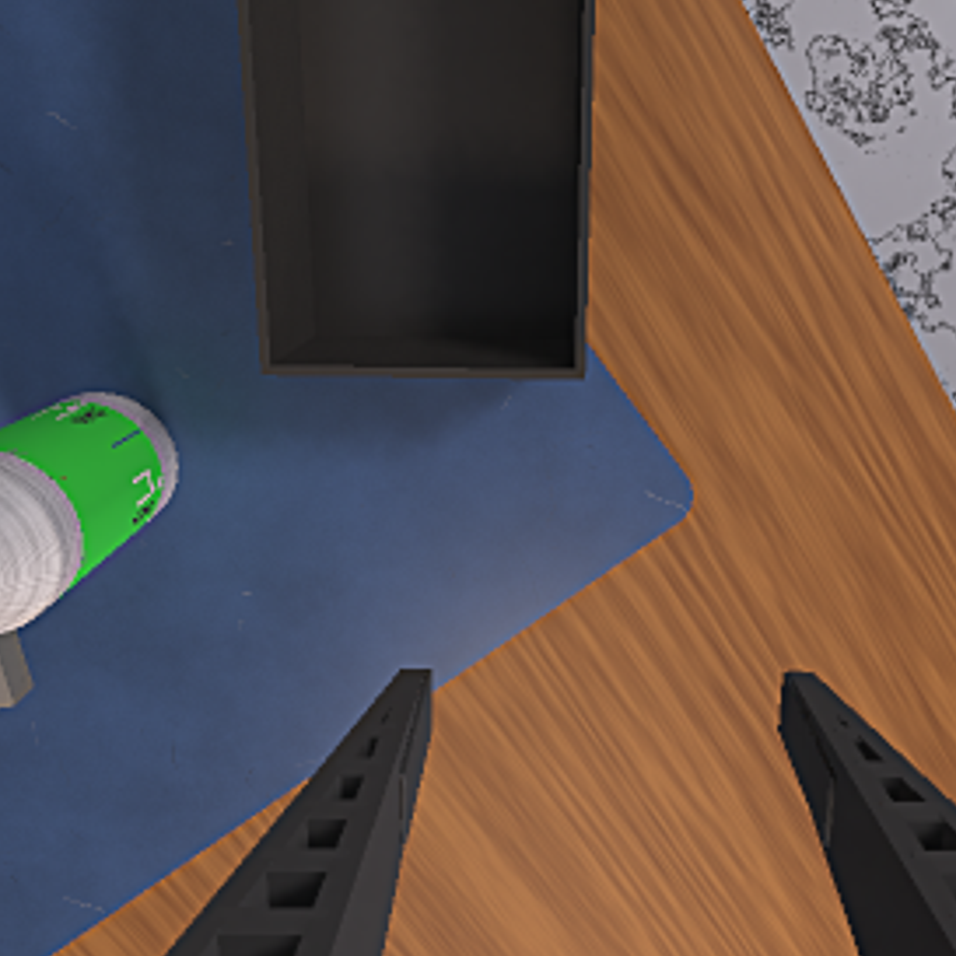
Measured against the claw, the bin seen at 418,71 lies left.
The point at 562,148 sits 23 cm from the gripper's fingertips.
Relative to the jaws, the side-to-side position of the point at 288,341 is 10 cm left.
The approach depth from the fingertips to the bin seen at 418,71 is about 21 cm.
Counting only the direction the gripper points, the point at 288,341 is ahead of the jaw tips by 17 cm.
